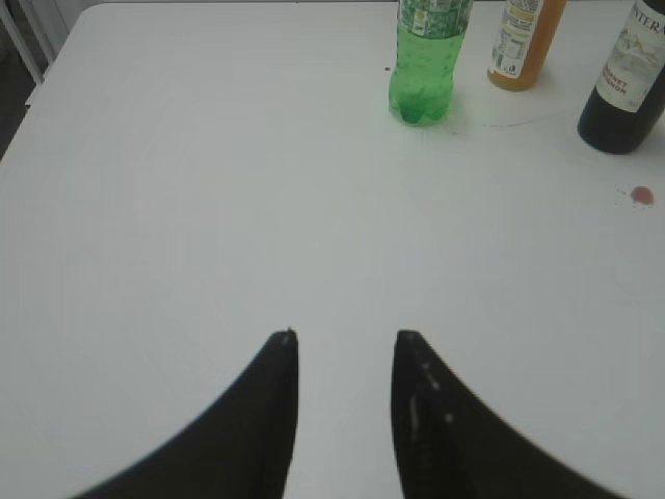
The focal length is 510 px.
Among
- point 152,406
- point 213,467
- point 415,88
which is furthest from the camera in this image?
point 415,88

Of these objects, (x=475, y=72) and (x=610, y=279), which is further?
(x=475, y=72)

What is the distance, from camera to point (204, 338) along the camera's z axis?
0.320 m

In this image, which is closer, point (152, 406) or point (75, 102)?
point (152, 406)

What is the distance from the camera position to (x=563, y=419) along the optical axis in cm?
29.9

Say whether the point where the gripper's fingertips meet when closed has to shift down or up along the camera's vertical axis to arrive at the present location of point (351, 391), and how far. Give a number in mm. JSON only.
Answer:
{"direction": "down", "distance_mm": 60}

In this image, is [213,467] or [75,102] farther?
[75,102]

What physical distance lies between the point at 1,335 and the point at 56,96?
24.3 cm

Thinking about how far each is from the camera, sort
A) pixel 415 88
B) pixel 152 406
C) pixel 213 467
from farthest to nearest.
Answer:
1. pixel 415 88
2. pixel 152 406
3. pixel 213 467

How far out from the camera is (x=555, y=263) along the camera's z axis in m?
0.372

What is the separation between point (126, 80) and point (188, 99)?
6.6 centimetres

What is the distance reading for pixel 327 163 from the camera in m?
0.424

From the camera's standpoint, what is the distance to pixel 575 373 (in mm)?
318

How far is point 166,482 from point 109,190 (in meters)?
0.370

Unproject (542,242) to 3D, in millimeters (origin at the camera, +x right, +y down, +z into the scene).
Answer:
(155, 6, 383)

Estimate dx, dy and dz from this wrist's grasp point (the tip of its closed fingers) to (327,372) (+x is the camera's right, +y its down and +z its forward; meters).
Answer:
(-0.007, 0.051, 0.189)

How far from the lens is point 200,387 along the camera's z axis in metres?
0.300

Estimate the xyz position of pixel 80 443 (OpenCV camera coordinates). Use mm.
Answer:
(-137, 112, 277)

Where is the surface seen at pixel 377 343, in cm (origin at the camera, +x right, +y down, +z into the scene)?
(2.7, 6.9, 32.2)

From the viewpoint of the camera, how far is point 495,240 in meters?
0.382

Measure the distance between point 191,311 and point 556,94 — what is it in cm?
40.2

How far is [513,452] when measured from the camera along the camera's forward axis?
0.071 m

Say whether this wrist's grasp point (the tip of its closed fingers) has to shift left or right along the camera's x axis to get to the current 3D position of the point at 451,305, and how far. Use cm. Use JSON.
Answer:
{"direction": "right", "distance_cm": 7.6}

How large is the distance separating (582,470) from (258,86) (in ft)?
1.302

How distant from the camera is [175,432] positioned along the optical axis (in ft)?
0.931

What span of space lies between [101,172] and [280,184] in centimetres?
14.1

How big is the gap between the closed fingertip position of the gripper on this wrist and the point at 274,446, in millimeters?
36
